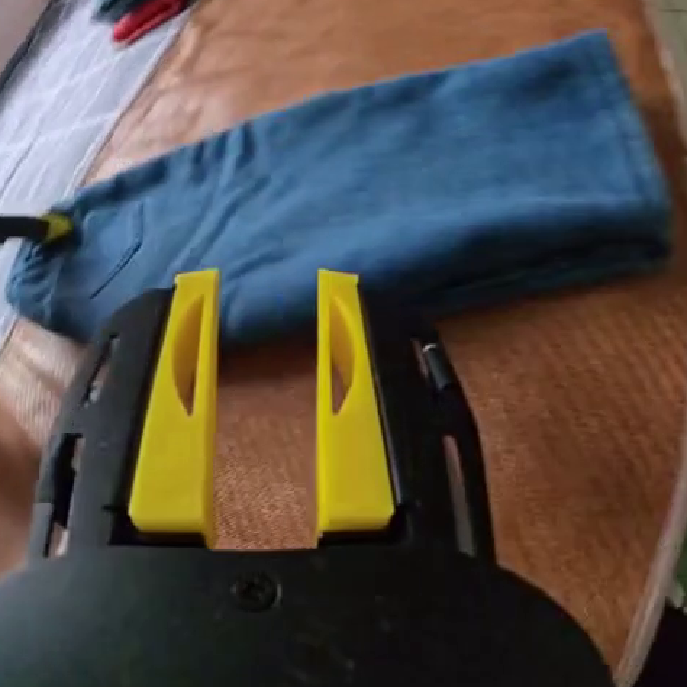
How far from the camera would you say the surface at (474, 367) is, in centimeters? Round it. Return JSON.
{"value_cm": 22}
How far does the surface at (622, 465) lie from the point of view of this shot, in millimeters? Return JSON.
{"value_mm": 177}
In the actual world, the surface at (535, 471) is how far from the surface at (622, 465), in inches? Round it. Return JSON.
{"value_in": 2}
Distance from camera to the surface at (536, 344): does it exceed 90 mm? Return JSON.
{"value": true}
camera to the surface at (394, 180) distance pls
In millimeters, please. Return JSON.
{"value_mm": 254}
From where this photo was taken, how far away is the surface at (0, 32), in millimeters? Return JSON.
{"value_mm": 1073}
